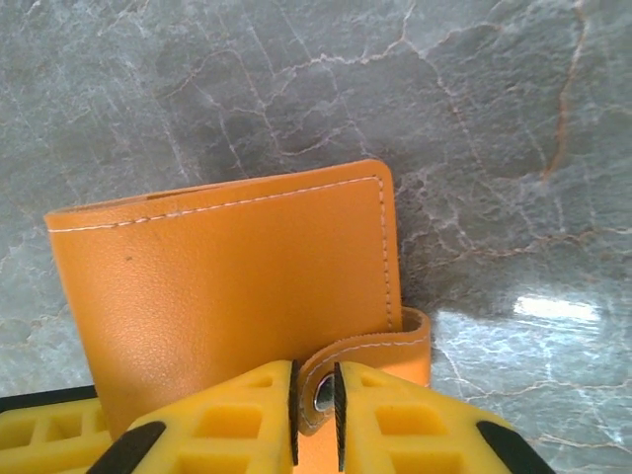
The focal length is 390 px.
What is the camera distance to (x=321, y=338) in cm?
9.3

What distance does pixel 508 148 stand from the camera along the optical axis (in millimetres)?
84

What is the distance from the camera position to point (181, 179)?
4.90 inches

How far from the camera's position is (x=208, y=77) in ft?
0.350

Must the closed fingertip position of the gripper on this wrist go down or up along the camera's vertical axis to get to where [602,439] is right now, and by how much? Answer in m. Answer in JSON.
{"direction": "down", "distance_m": 0.019}

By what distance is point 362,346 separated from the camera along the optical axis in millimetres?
94

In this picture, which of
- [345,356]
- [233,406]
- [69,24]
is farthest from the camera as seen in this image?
[69,24]

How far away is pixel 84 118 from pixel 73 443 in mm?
101

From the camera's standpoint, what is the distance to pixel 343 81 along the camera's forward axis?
0.305ft

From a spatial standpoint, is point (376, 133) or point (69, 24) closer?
point (376, 133)

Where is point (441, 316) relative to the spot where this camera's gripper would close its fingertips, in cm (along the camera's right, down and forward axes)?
(3.3, -1.2, 1.2)

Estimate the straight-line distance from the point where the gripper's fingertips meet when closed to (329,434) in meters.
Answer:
0.022

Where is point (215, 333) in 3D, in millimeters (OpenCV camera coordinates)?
(-23, 22, 86)

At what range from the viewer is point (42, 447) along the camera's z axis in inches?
3.68

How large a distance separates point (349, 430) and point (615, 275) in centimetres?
6.9

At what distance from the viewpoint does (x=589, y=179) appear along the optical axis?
8.0cm

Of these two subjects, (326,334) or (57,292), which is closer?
(326,334)

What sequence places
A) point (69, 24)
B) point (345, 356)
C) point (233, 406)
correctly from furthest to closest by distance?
point (69, 24) → point (345, 356) → point (233, 406)

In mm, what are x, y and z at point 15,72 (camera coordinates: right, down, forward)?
(-109, -58, 137)

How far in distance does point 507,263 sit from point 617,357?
34 millimetres

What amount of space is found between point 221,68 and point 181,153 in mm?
31

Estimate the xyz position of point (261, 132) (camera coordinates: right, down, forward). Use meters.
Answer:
(-0.016, -0.028, 0.107)

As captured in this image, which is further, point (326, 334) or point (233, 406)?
point (326, 334)

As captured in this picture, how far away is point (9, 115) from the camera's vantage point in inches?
5.78

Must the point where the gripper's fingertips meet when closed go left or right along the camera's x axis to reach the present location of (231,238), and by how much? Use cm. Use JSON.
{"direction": "left", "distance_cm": 1.9}

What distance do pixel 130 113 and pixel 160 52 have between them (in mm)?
24

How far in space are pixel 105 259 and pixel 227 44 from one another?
6.3 centimetres
